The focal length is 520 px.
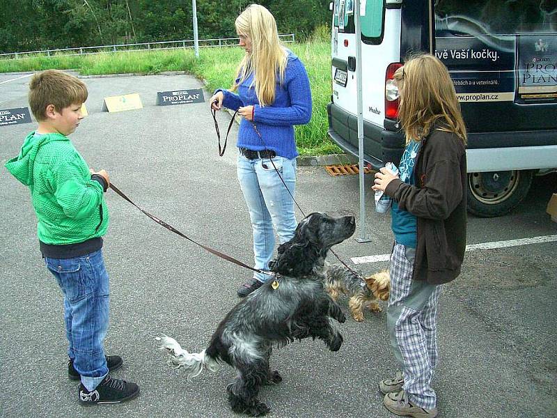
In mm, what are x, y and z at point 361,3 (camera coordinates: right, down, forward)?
(858, -2115, 5348)

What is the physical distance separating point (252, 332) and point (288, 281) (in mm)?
361

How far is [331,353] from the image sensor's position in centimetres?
352

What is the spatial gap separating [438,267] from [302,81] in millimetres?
1750

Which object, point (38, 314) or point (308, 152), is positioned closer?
point (38, 314)

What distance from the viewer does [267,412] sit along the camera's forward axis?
2.99 m

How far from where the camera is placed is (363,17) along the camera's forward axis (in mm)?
5457

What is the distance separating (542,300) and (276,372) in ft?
7.33

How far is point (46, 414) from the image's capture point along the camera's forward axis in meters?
3.00

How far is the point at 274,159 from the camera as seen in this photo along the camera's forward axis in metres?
3.78

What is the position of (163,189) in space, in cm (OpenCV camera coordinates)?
(-157, -26, 709)

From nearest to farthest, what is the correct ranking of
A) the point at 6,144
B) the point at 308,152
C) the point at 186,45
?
the point at 308,152
the point at 6,144
the point at 186,45

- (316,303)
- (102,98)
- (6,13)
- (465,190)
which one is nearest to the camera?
(465,190)

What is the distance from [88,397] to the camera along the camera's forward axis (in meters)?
3.04

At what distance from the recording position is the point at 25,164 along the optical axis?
264 centimetres

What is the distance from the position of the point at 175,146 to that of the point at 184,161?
44.2 inches

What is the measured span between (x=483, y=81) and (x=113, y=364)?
4122mm

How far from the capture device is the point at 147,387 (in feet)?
10.5

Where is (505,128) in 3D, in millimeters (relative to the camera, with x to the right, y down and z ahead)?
(2265, -804, 5180)

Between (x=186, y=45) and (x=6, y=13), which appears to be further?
(x=6, y=13)

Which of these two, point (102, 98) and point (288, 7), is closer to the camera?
point (102, 98)

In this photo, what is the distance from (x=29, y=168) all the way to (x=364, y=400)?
2258 millimetres

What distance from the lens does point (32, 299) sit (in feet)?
14.1
